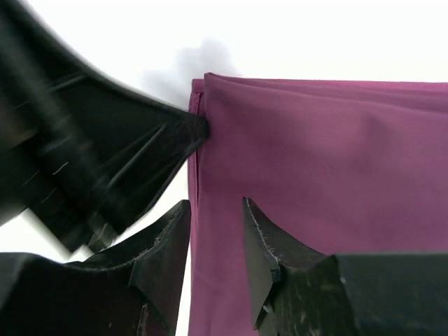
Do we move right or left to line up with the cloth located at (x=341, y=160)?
right
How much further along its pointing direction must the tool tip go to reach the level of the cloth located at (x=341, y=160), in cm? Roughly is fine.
2
